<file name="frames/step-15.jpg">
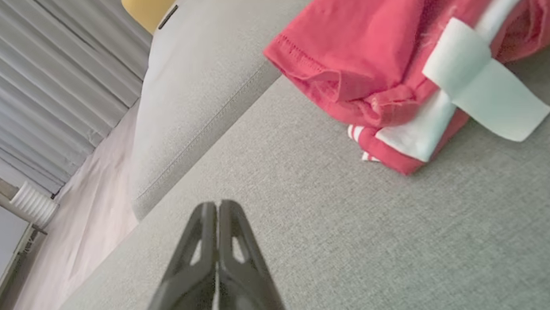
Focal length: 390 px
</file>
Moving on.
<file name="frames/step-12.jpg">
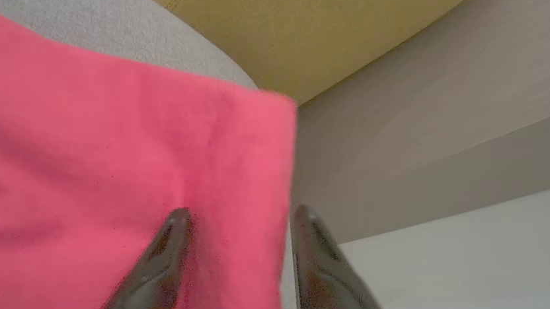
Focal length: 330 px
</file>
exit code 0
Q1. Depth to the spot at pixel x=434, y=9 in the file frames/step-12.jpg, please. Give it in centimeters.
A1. The camera is 45 cm from the spot at pixel x=434, y=9 in the file frames/step-12.jpg.

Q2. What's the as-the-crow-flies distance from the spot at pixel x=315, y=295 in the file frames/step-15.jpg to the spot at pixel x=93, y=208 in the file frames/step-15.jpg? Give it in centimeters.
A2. Straight line: 240 cm.

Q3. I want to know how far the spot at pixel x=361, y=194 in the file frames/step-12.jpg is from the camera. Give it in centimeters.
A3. It's 50 cm away.

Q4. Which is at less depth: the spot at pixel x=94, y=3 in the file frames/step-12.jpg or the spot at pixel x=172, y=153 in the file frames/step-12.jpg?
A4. Pretty sure it's the spot at pixel x=172, y=153 in the file frames/step-12.jpg.

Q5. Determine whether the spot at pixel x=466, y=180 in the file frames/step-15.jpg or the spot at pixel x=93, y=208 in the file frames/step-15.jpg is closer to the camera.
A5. The spot at pixel x=466, y=180 in the file frames/step-15.jpg, by the look of it.

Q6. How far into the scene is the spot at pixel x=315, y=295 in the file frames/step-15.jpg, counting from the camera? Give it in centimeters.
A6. The spot at pixel x=315, y=295 in the file frames/step-15.jpg sits about 20 cm away.

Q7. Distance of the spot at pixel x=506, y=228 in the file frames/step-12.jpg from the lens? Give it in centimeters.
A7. About 56 cm from the camera.

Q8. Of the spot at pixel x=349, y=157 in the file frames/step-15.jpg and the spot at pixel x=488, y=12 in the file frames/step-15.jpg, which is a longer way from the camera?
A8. It's the spot at pixel x=349, y=157 in the file frames/step-15.jpg.

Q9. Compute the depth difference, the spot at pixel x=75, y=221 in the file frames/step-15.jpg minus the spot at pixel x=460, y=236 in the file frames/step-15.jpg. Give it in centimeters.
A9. The gap is 225 cm.

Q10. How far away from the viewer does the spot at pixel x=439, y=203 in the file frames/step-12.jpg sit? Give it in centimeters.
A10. I'd estimate 56 cm.

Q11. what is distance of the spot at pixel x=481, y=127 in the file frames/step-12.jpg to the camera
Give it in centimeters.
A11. Roughly 41 cm from the viewpoint.

